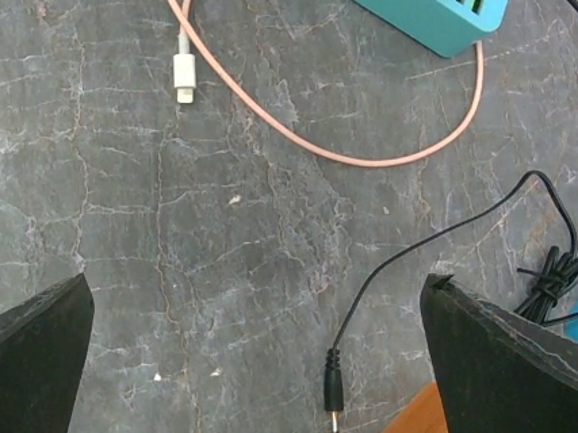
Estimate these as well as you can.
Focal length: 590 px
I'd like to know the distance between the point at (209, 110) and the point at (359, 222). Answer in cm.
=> Around 8.6 cm.
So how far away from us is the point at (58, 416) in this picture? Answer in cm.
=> I'd say 12.3 cm.
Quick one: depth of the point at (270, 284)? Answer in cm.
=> 25.3 cm, roughly.
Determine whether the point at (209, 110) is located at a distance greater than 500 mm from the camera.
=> no
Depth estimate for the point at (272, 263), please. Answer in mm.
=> 255 mm.
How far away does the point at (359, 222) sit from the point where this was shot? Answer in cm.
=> Looks like 27.4 cm.
